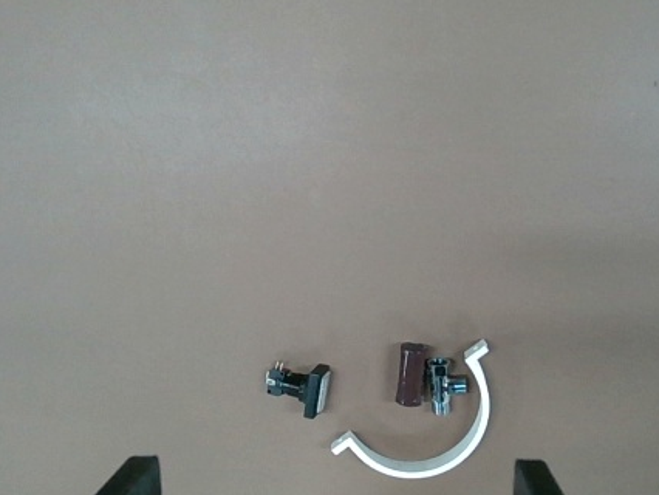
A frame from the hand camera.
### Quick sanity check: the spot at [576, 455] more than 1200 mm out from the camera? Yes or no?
No

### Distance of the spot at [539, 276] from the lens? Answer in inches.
About 23.6 in

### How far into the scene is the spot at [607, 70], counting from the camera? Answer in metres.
About 0.565 m

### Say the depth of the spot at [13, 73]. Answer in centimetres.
About 63.4 cm

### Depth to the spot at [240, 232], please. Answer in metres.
About 0.629 m

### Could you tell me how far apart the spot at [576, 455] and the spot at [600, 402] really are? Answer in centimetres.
About 6.4 cm

